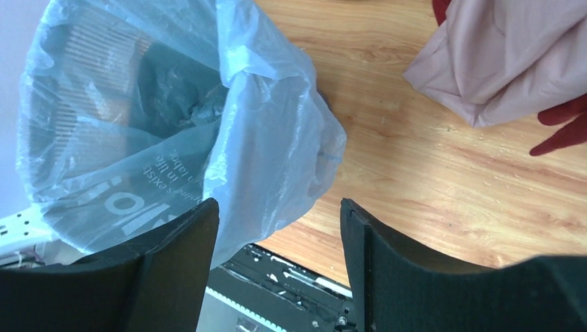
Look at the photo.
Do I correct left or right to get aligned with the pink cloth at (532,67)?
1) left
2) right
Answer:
2
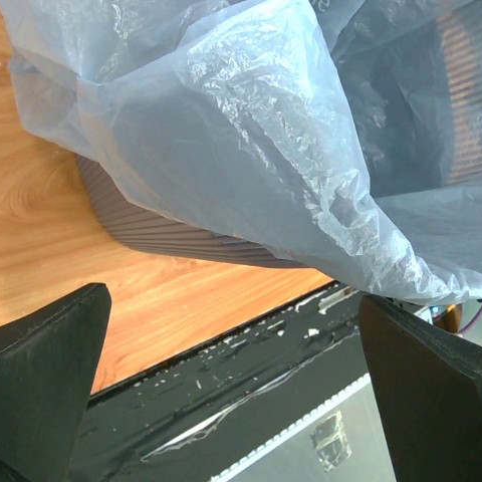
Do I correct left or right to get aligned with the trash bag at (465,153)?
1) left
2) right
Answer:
2
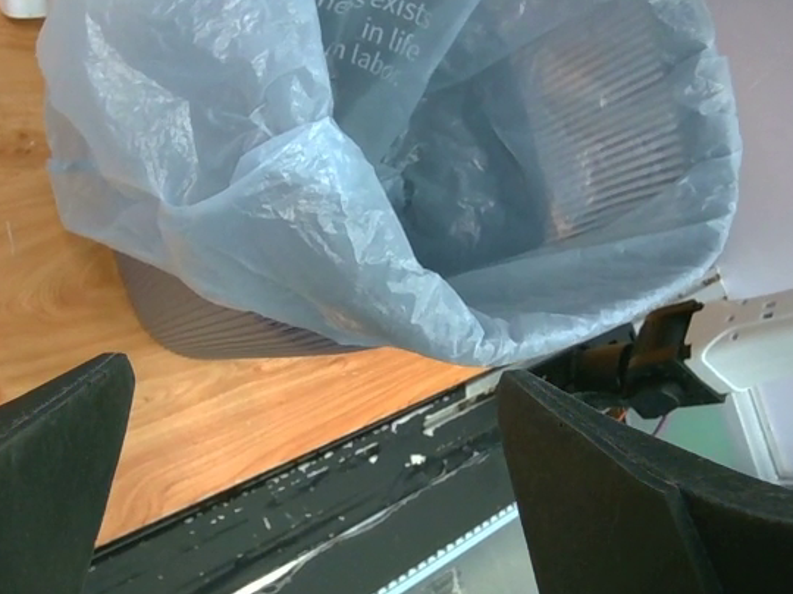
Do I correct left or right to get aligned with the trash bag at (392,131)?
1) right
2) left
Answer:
1
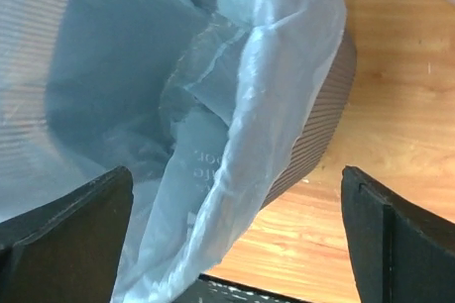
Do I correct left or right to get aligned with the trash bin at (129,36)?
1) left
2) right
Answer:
1
